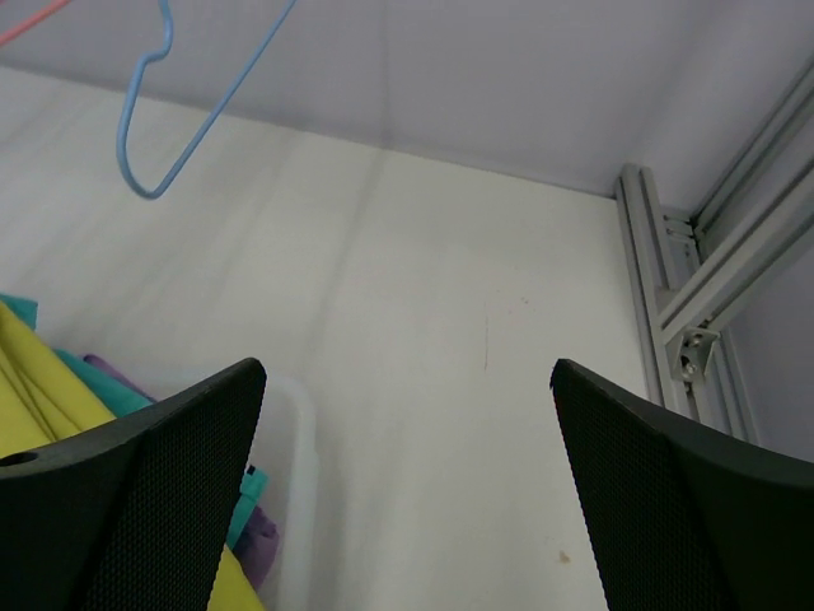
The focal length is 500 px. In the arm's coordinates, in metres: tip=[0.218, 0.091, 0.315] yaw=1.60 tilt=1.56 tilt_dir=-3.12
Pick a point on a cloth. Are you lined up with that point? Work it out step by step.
Cloth: pixel (256, 547)
Going straight down, the gripper lands at: (376, 572)
Error right in the image ≈ -0.082 m
Error up in the image ≈ 0.000 m
Image right, in the arm's axes = (cos(yaw), sin(yaw)) = (cos(1.60), sin(1.60)) = (-0.029, 1.000)
Image up, in the arm's axes = (-sin(yaw), cos(yaw)) = (-1.000, -0.029)
Move = error right · image right + error up · image up = -0.082 · (-0.029, 1.000) + 0.000 · (-1.000, -0.029) = (0.002, -0.082) m
New position = tip + move = (0.218, 0.091) + (0.002, -0.082) = (0.220, 0.009) m
Distance to move = √(0.002² + (-0.082)²) = 0.082 m
Lined up (within 0.02 m)? 0.082 ≥ 0.02, so no
